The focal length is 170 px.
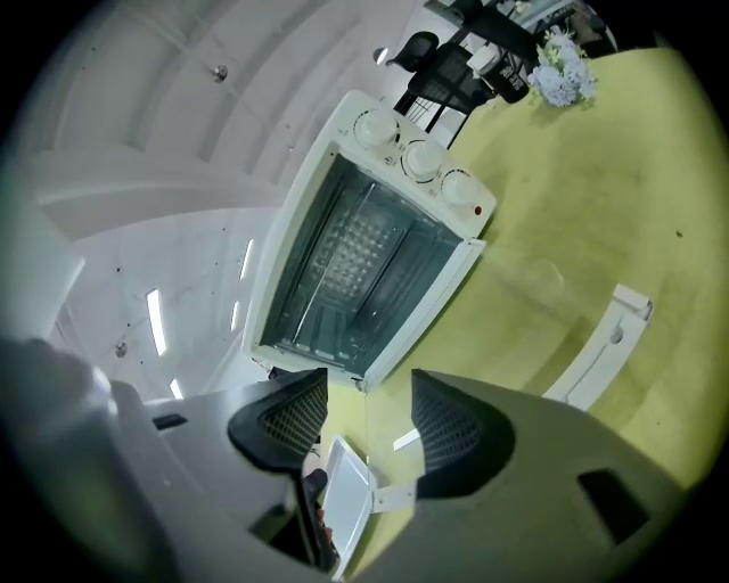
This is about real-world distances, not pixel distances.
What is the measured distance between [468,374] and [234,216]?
5.20 m

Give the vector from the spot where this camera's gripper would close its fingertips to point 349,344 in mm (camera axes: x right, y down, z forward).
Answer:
(-37, 88, 300)

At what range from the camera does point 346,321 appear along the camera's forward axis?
49.1 centimetres

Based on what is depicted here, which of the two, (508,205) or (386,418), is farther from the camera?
(386,418)

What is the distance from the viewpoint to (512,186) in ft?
0.71

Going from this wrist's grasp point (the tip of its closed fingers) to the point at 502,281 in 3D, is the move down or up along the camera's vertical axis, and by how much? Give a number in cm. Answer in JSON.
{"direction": "up", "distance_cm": 5.9}

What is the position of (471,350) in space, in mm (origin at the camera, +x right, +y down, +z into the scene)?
(135, 82, 197)

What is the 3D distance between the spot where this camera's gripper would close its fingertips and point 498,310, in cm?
18.8

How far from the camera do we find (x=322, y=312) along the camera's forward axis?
0.47 meters

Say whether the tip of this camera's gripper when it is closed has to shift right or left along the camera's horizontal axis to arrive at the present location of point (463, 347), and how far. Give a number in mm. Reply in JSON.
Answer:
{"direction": "right", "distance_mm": 136}

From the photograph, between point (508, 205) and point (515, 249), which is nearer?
point (515, 249)

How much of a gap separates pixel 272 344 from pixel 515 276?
15.79 inches

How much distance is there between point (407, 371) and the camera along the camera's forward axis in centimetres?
28.2

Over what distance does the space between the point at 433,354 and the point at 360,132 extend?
1.044 ft

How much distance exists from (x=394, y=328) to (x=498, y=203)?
29.6 centimetres

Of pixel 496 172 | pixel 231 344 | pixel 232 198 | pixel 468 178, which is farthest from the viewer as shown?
pixel 231 344

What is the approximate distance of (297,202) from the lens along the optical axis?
18.5 cm

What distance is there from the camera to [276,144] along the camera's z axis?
3062mm

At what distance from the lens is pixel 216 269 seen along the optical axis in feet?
12.28

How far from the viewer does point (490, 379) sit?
157 mm

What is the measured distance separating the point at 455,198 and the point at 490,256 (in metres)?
0.10

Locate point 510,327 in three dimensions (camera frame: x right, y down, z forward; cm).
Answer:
(16.4, 4.6, 16.1)

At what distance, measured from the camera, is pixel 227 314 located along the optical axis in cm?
467.1

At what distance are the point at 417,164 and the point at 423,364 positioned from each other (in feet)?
0.94

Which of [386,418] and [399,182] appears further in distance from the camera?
[386,418]

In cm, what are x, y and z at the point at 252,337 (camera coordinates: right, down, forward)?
(-19.4, 8.6, 25.4)

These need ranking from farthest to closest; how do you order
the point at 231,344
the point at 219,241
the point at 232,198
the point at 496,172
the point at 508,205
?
1. the point at 231,344
2. the point at 219,241
3. the point at 232,198
4. the point at 496,172
5. the point at 508,205
